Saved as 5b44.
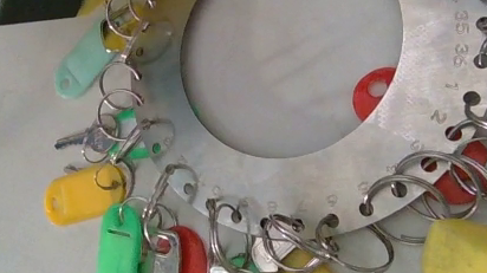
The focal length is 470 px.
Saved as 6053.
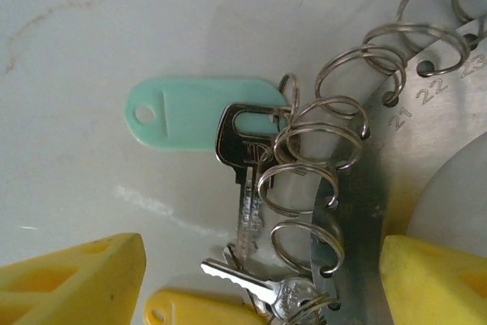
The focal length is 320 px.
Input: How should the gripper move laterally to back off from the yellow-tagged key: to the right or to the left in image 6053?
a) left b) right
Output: b
